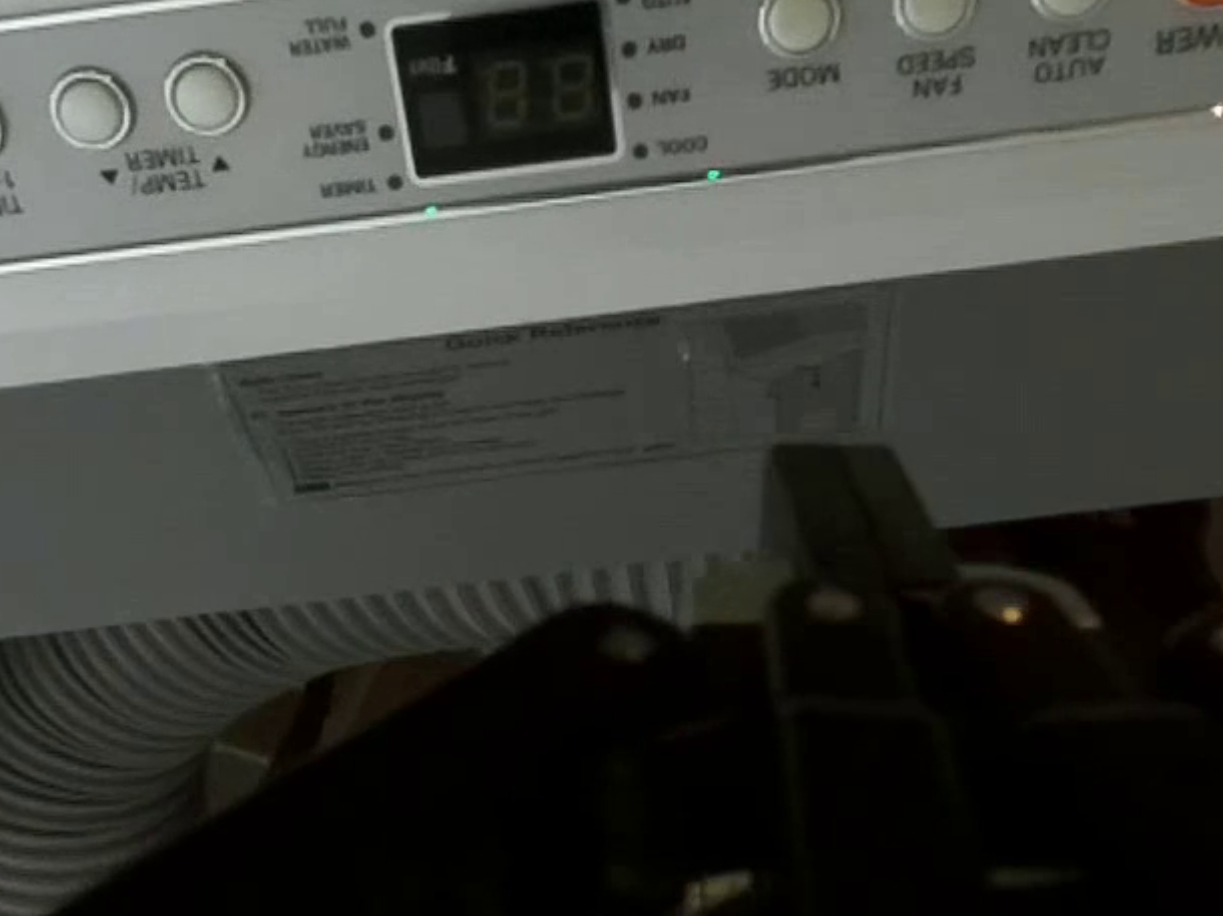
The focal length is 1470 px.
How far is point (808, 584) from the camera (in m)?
0.131
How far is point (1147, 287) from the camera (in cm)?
32.9
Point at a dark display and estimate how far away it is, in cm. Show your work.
Pixel: (498, 71)
Endpoints: (403, 104), (606, 77)
Apparent size = √((606 - 403)² + (104 - 77)²) = 205 px
True size ≈ 3.9 cm
Distance = focal length × true size / apparent size = 1470 × 3.9 / 205 = 28.0 cm
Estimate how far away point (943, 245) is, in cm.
29.8
